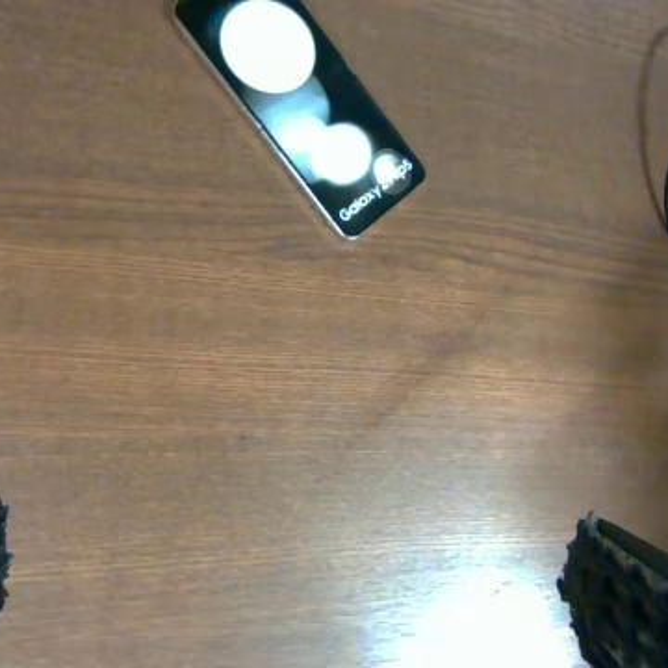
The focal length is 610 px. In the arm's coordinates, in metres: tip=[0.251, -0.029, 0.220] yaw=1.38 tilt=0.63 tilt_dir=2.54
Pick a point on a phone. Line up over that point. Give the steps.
Phone: at (262, 43)
Spot straight below the gripper: (170, 447)
Offset right in the image ≈ 0.044 m
Offset up in the image ≈ 0.231 m
Image right, in the arm's axes = (cos(yaw), sin(yaw)) = (cos(1.38), sin(1.38)) = (0.190, 0.982)
Image up, in the arm's axes = (-sin(yaw), cos(yaw)) = (-0.982, 0.190)
Move = offset right × image right + offset up × image up = 0.044 × (0.190, 0.982) + 0.231 × (-0.982, 0.190) = (-0.218, 0.087) m
Target = tip + move = (0.251, -0.029) + (-0.218, 0.087) = (0.033, 0.058) m
Distance to move = √((-0.218)² + 0.087²) = 0.235 m
Lined up before moving (within 0.02 m)? 0.235 ≥ 0.02, so no
